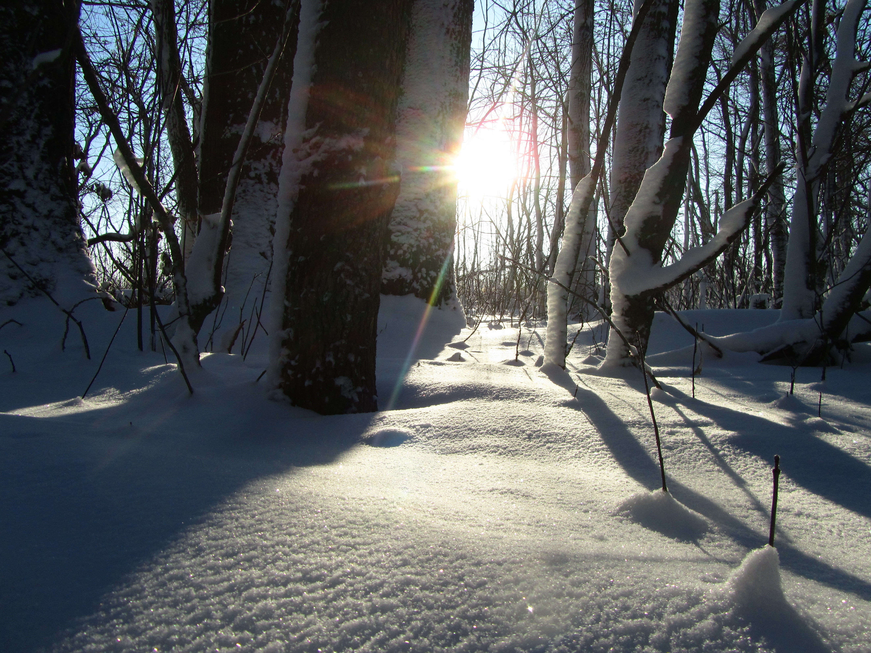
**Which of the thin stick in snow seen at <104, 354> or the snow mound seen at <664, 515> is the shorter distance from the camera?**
The snow mound

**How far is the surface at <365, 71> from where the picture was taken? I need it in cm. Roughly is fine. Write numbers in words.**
One hundred thirty-six centimetres

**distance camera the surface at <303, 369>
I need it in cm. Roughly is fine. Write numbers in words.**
One hundred forty-one centimetres

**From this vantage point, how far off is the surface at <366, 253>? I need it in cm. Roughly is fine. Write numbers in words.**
One hundred forty-four centimetres

